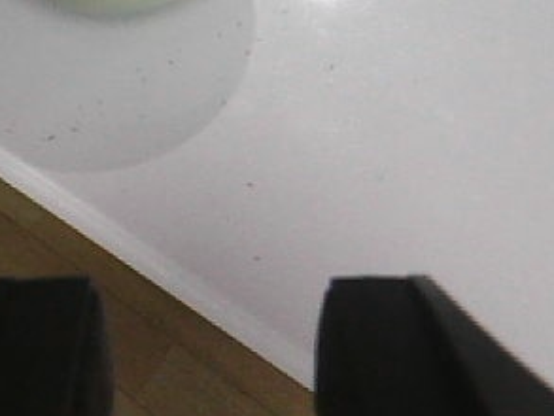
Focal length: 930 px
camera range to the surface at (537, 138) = 14.8 inches
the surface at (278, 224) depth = 14.1 inches
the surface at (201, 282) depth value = 13.7 inches
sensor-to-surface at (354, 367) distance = 3.8 inches
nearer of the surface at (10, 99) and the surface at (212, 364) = the surface at (10, 99)
